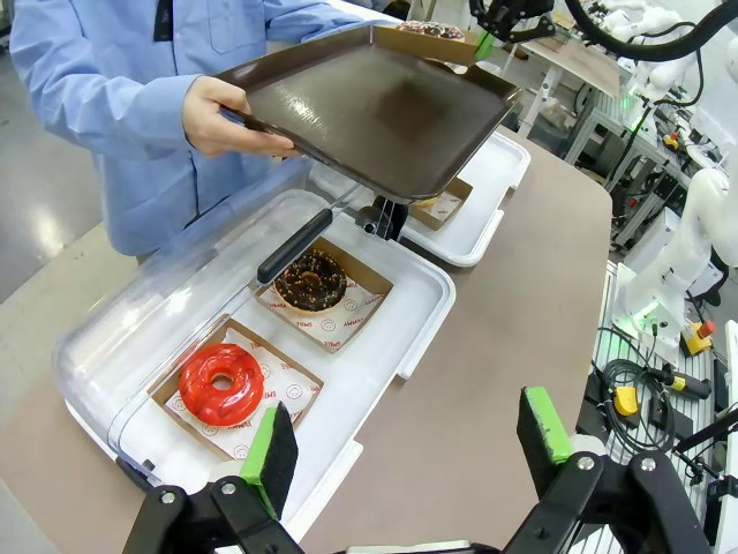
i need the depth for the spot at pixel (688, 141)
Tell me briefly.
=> Measured from the camera, the spot at pixel (688, 141) is 1830 mm away.
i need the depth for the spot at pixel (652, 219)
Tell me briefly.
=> Measured from the camera, the spot at pixel (652, 219) is 2055 mm away.
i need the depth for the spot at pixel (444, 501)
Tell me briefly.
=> Measured from the camera, the spot at pixel (444, 501) is 419 mm away.
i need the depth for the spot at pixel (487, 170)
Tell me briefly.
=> Measured from the camera, the spot at pixel (487, 170) is 813 mm away.
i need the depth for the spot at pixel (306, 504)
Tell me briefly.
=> Measured from the camera, the spot at pixel (306, 504) is 369 mm away.
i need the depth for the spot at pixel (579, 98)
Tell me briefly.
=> Measured from the camera, the spot at pixel (579, 98) is 3587 mm away.
